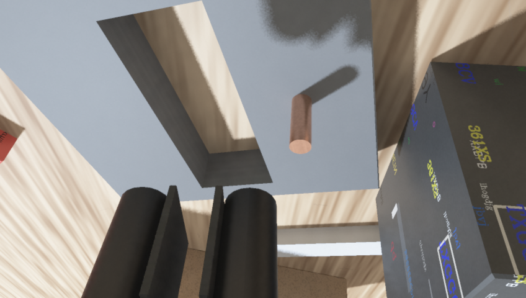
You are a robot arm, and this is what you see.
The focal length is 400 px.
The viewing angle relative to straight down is 51 deg.
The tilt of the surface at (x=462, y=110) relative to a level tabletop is 90 deg.
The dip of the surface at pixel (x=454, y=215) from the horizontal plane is 90 deg.
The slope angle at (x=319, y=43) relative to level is 0 deg.
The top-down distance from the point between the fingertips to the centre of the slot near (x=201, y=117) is 1.6 cm.
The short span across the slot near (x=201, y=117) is 3.2 cm.
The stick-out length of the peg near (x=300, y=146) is 1.9 cm.
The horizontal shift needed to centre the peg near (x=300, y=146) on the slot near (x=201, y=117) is 3.5 cm.
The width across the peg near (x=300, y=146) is 0.6 cm.
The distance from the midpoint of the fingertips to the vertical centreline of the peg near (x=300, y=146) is 2.4 cm.
